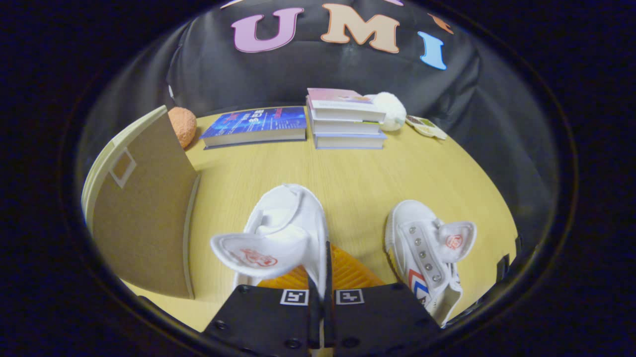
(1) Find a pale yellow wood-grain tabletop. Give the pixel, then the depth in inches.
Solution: (357, 178), 11.1 inches
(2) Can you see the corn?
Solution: no
